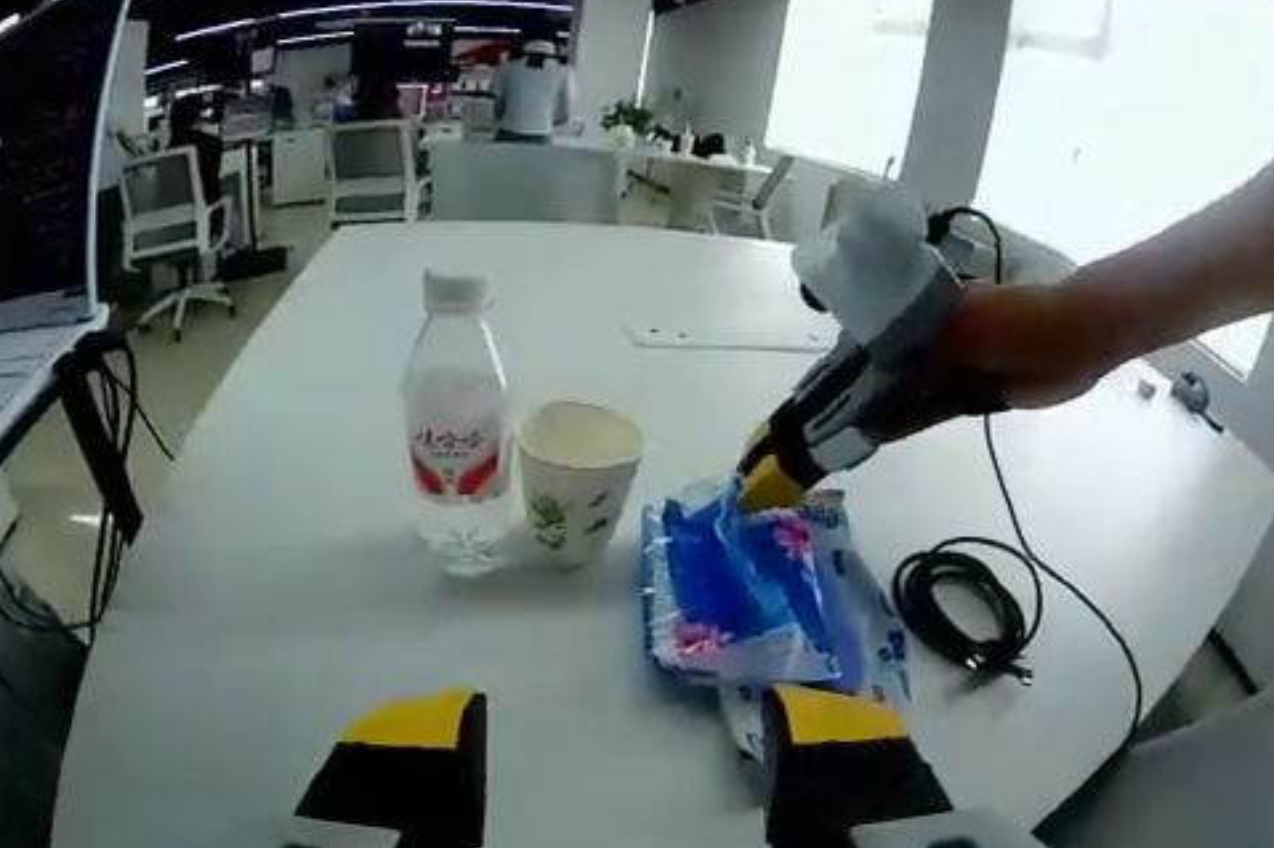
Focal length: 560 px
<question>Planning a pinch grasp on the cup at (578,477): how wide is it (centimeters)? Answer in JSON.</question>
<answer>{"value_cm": 6.0}</answer>
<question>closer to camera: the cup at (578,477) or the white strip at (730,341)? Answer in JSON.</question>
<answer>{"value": "cup"}</answer>
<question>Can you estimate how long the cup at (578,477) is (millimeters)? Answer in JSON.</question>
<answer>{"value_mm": 98}</answer>
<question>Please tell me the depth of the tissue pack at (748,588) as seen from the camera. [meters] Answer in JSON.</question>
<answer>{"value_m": 0.295}</answer>
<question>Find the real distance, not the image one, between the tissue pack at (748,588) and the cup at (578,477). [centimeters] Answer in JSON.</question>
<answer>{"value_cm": 11.1}</answer>
